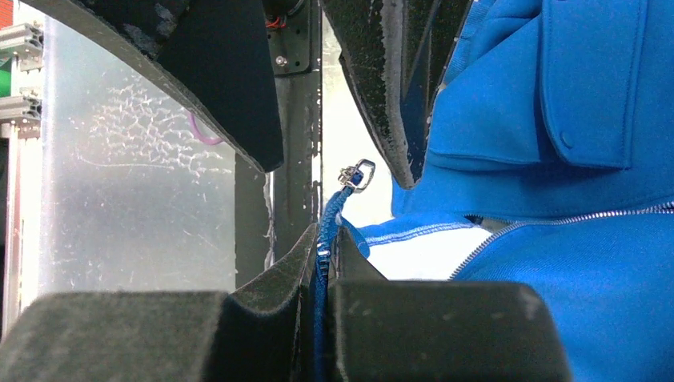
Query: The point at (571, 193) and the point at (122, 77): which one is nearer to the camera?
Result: point at (571, 193)
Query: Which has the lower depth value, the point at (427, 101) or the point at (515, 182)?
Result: point at (427, 101)
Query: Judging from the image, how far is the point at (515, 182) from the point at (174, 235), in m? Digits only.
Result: 0.428
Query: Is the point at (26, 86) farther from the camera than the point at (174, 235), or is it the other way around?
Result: point at (26, 86)
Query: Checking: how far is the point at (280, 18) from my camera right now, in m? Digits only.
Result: 0.431
